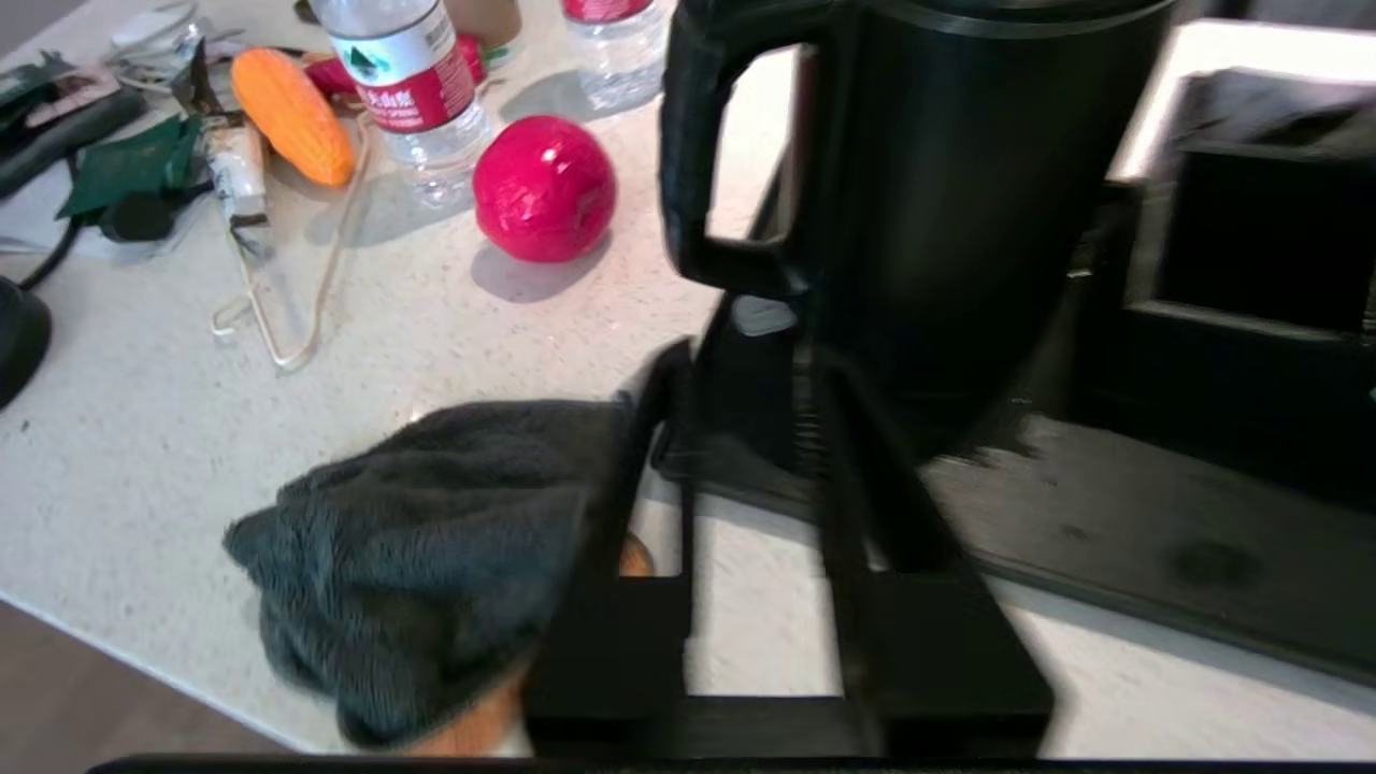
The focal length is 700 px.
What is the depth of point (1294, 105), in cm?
29.0
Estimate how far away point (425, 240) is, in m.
0.434
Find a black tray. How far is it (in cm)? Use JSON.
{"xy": [1129, 536], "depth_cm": 29.5}
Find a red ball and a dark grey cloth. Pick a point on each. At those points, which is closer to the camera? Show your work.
Red ball: at (544, 189), depth ≈ 36.1 cm
Dark grey cloth: at (431, 547), depth ≈ 28.2 cm
Comparison: 28.2 < 36.1
Answer: dark grey cloth
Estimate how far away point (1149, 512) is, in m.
0.299
